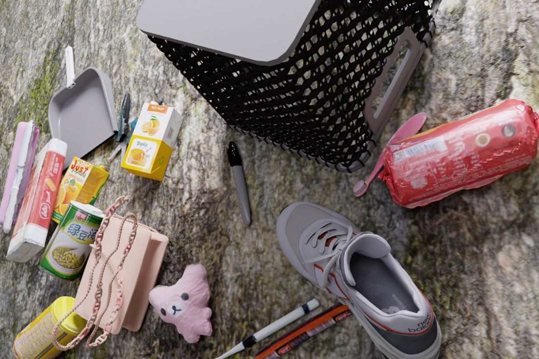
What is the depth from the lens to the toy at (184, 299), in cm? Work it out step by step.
Edges: (190, 264), (190, 343)
Physical size across the view ≈ 10.7 cm
Size in pixels = 343 - 264 = 79 px
Focal length ≈ 460 px
Depth = focal length * physical size / size in pixels = 460 * 10.7 / 79 = 62.3 cm
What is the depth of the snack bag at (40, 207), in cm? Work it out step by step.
Edges: (53, 138), (22, 262)
Physical size across the view ≈ 22.4 cm
Size in pixels = sqrt((53 - 22)^2 + (262 - 138)^2) = 128 px
Depth = focal length * physical size / size in pixels = 460 * 22.4 / 128 = 80.5 cm
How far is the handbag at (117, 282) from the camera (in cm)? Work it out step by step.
Edges: (128, 197), (58, 349)
Physical size across the view ≈ 23.3 cm
Size in pixels = sqrt((128 - 58)^2 + (349 - 197)^2) = 167 px
Depth = focal length * physical size / size in pixels = 460 * 23.3 / 167 = 64.2 cm
